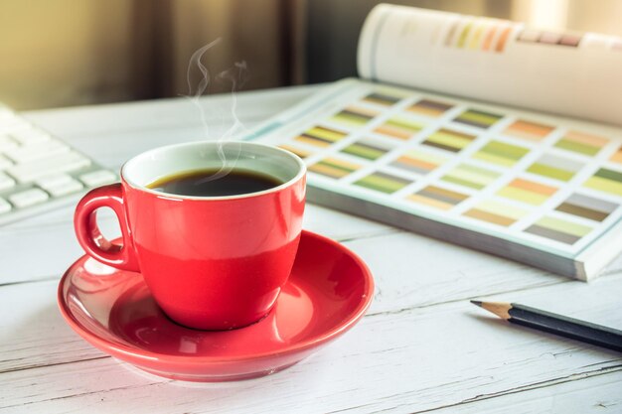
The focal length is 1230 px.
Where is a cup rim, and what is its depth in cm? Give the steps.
Pixel: (216, 198)
Opposite edges: (120, 176), (305, 170)
Size in the image = √((305 - 120)² + (176 - 170)²) = 185 px
Real size ≈ 8.6 cm
Depth = focal length × real size / size in the image = 1230 × 8.6 / 185 = 57.2 cm
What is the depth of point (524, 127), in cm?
81.7
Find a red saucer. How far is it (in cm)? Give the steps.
Pixel: (219, 353)
Opposite edges: (73, 327), (368, 306)
Size in the image = √((368 - 73)² + (327 - 306)²) = 296 px
Real size ≈ 13.8 cm
Depth = focal length × real size / size in the image = 1230 × 13.8 / 296 = 57.3 cm
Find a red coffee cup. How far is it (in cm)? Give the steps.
Pixel: (202, 233)
Opposite edges: (75, 221), (297, 239)
Size in the image = √((297 - 75)² + (239 - 221)²) = 223 px
Real size ≈ 10.2 cm
Depth = focal length × real size / size in the image = 1230 × 10.2 / 223 = 56.3 cm
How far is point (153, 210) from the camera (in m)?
0.549
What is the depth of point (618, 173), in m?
0.742
